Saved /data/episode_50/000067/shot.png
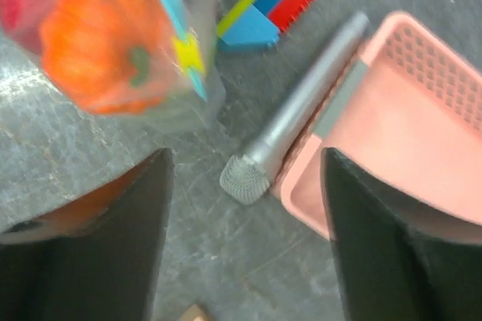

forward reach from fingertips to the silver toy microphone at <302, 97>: 166 mm
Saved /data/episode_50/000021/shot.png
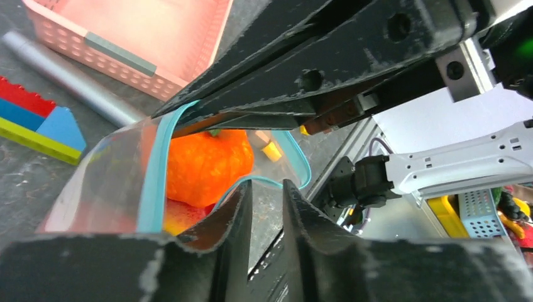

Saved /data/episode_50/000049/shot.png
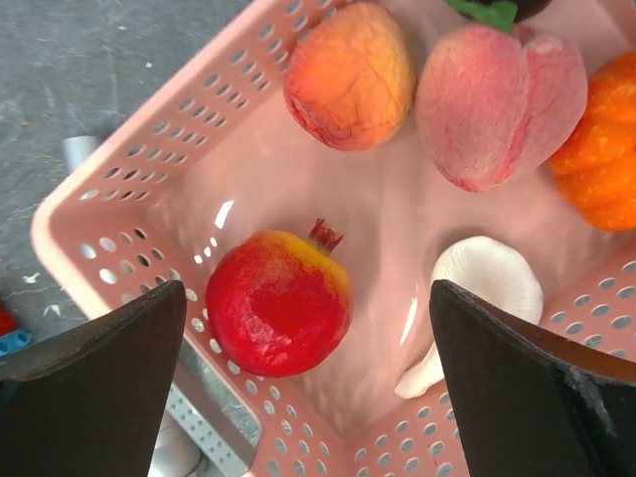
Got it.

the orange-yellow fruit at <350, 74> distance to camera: 181 mm
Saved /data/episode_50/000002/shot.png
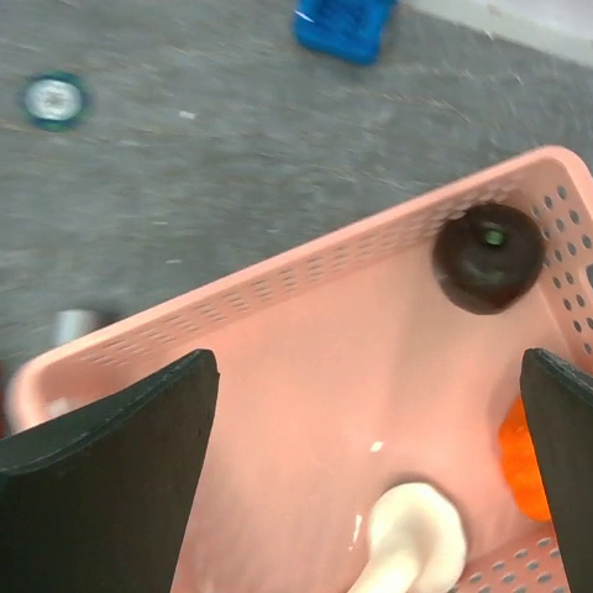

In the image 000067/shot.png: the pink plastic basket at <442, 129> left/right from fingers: 225 mm right
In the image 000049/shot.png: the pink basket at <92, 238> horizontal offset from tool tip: 100 mm left
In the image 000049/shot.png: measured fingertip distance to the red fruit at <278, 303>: 48 mm
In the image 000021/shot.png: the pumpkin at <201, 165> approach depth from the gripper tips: 24 mm
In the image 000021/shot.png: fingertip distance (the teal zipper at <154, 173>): 65 mm
